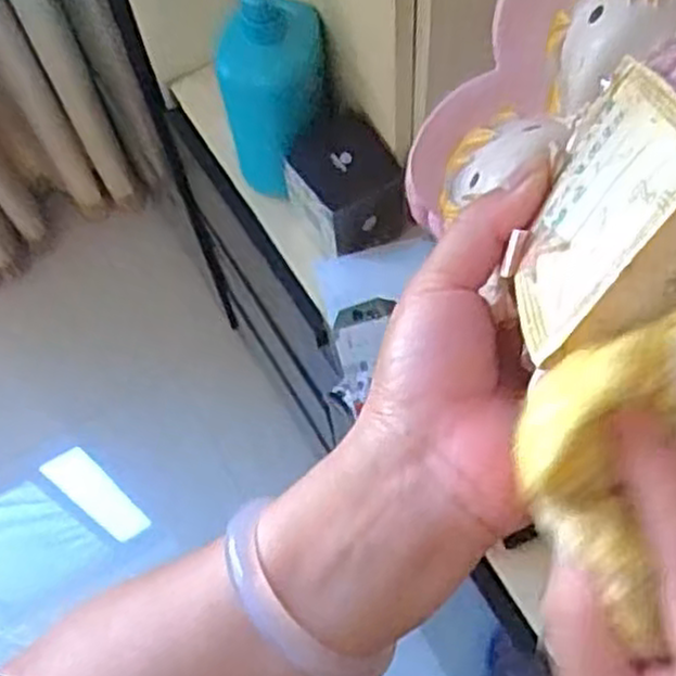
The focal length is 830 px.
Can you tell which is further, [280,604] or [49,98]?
[49,98]

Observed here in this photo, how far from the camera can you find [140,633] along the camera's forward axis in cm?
27.6

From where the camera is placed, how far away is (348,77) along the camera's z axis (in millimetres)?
725

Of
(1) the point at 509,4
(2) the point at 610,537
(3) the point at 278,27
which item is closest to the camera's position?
(2) the point at 610,537

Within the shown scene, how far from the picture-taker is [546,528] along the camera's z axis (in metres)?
0.224

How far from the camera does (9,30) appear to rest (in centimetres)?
128.3

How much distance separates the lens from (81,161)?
61.71 inches

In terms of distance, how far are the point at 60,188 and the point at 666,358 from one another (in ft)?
5.204

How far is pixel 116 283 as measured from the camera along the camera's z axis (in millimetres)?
1881

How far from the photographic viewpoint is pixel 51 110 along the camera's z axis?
1447 mm

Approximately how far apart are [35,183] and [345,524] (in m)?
1.499

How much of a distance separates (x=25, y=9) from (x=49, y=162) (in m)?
0.350

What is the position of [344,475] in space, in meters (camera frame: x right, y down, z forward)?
(0.002, 0.043, 0.261)

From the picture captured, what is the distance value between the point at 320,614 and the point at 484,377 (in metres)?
0.089

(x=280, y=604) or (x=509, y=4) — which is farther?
(x=509, y=4)

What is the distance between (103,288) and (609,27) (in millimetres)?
1711

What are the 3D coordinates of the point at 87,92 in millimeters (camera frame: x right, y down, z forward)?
(-436, -427, 1438)

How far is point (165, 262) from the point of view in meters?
1.863

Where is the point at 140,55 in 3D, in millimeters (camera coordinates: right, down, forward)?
(-205, -294, 859)

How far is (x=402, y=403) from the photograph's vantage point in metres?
0.256

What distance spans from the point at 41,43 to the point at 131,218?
46.7cm

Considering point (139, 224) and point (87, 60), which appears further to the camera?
point (139, 224)

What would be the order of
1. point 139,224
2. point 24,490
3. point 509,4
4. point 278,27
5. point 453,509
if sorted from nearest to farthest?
point 453,509
point 509,4
point 278,27
point 139,224
point 24,490
